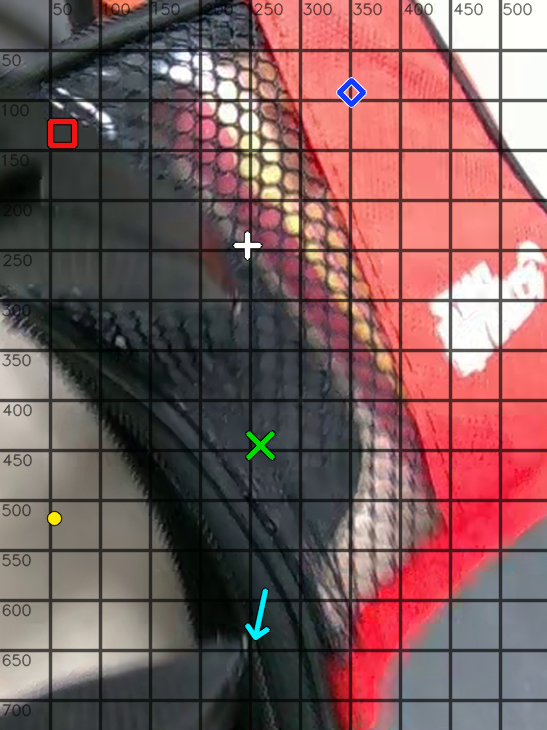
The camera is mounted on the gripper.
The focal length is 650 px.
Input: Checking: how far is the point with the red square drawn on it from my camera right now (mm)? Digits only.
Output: 66
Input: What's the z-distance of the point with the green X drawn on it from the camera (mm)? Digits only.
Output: 113
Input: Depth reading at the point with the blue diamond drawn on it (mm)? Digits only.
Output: 148
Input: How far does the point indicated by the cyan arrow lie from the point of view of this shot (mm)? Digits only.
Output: 109
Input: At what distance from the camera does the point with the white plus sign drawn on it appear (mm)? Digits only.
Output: 125
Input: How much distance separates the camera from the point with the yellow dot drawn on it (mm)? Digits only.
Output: 134
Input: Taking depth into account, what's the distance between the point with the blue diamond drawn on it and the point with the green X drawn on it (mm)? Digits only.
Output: 85
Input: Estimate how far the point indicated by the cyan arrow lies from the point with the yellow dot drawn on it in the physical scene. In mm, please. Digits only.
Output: 52
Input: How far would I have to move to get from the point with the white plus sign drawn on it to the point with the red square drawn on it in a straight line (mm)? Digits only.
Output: 61
